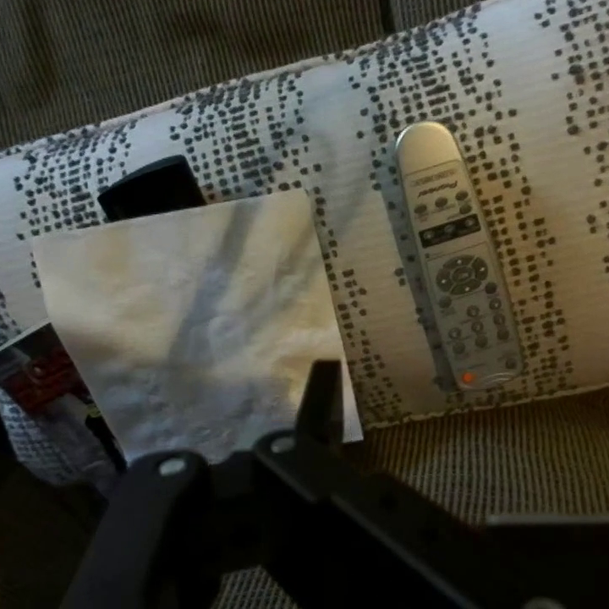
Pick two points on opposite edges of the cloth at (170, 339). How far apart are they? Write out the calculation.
Actual span ≈ 16.4 cm
Edge pixels: (73, 361), (332, 305)
Apparent span = √((332 − 73)² + (361 − 305)²) = 265 px
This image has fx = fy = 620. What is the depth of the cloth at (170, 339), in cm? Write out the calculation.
Depth = focal length × actual span ÷ apparent span = 620 × 16.4 ÷ 265 = 38.4 cm
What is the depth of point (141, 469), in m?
0.106
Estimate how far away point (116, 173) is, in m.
0.398
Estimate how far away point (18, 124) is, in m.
0.574
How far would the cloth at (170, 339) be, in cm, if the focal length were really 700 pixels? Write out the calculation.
Depth = focal length × actual span ÷ apparent span = 700 × 16.4 ÷ 265 = 43.3 cm
